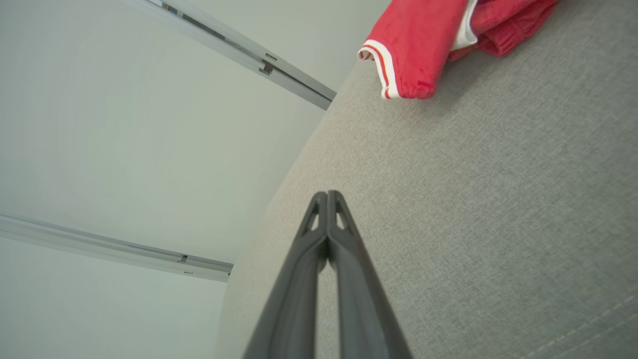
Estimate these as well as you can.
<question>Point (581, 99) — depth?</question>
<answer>5.5 inches</answer>
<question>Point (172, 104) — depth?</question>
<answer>29.9 inches</answer>
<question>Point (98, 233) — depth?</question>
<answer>39.9 inches</answer>
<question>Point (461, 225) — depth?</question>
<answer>7.1 inches</answer>
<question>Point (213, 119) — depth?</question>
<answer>32.2 inches</answer>
